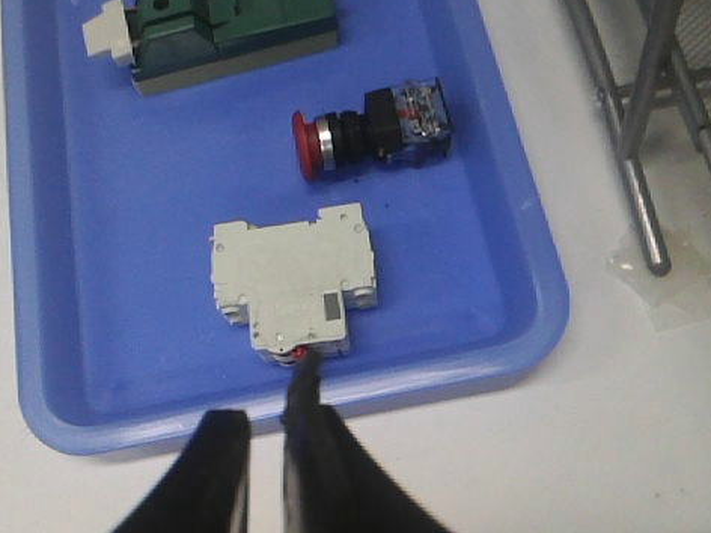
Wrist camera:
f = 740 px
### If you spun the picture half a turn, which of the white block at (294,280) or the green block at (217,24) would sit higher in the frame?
the white block

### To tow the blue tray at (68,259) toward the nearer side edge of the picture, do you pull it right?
no

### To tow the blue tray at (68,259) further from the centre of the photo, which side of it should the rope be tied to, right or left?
left

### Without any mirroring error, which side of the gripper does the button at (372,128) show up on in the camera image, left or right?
right

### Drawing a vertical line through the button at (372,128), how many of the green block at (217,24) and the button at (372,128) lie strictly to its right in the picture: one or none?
none

